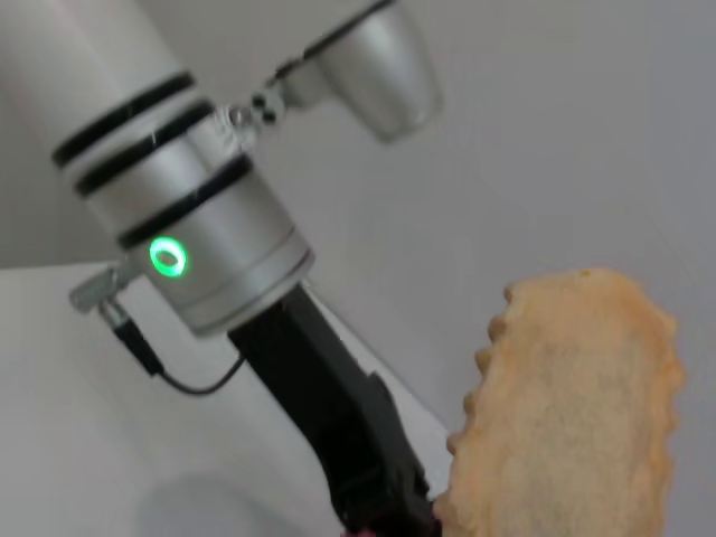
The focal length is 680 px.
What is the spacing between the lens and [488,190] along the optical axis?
1.551ft

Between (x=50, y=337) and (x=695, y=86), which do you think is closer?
(x=695, y=86)

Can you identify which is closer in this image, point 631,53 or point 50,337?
point 631,53

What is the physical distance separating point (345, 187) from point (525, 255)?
0.673ft

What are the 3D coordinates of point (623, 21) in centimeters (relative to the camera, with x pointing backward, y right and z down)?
(-37.8, 14.3, -13.7)

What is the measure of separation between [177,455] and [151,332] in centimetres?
14.3

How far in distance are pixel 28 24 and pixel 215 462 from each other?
0.318 metres

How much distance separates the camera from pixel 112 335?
1.781 ft

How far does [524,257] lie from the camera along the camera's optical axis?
17.95 inches

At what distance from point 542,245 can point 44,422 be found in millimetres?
343

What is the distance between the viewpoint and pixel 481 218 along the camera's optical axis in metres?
0.482

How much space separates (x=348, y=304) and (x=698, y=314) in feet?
1.089

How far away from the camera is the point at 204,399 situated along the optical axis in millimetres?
499

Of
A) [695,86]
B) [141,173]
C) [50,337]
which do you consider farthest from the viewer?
[50,337]

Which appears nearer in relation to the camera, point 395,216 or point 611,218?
point 611,218

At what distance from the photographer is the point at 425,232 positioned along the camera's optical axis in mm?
530

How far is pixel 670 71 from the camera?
0.361 meters

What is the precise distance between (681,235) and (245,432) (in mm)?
308

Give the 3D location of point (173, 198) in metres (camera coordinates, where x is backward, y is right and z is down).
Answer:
(-0.208, -0.059, -0.022)

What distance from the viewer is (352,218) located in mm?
604

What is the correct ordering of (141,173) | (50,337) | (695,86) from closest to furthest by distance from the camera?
(141,173) < (695,86) < (50,337)

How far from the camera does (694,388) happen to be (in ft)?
1.244

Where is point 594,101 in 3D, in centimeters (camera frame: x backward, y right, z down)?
(-39.8, 13.3, -9.8)
